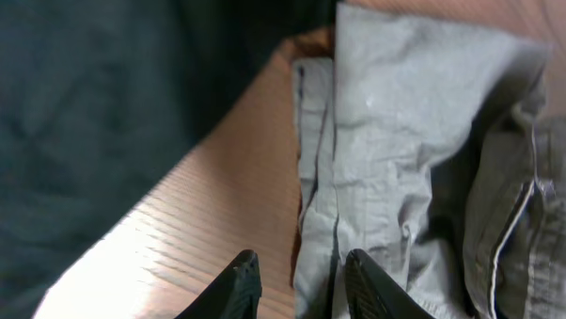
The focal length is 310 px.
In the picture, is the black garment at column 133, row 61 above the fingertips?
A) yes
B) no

A

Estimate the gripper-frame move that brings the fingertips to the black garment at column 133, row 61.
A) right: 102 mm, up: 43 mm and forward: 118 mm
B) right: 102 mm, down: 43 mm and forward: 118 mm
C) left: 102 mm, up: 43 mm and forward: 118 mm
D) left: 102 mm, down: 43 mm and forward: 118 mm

C

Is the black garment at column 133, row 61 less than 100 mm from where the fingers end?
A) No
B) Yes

A

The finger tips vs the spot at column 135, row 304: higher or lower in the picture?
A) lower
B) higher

B

